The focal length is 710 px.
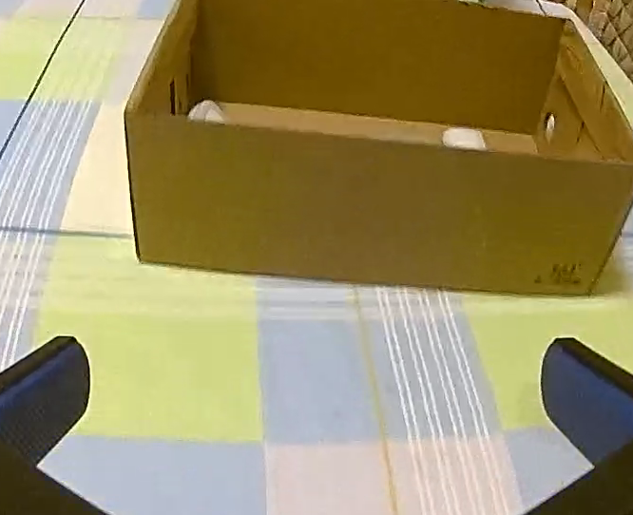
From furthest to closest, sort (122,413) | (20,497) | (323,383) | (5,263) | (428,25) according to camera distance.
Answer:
(428,25) → (5,263) → (323,383) → (122,413) → (20,497)

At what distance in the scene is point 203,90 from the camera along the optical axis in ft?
2.087

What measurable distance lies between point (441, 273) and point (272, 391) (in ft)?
0.484

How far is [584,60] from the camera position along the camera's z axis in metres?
0.528

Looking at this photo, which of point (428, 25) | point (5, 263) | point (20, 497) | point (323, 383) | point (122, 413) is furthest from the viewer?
point (428, 25)

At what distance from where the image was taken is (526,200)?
1.455ft

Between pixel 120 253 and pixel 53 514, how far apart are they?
0.452 meters

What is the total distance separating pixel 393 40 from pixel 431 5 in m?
0.047

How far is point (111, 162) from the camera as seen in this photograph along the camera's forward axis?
573 mm

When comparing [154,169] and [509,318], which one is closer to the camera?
[154,169]

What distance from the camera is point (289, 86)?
2.068 ft

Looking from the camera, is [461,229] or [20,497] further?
[461,229]

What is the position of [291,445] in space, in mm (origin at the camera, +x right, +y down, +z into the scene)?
(-15, 111, 408)

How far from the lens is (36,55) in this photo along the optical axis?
2.225ft

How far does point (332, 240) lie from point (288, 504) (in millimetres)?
178

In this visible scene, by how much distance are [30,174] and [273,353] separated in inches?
10.30

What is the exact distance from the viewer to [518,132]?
0.657 metres

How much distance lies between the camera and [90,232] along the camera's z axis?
0.514 m

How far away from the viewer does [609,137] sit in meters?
0.478

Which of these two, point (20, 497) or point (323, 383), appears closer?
point (20, 497)

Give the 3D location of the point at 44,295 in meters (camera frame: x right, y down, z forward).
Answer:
(-0.188, 0.029, 0.467)

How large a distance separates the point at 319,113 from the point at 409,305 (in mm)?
232

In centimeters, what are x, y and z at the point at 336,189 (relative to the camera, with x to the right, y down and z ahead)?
(1.3, -4.2, 44.1)
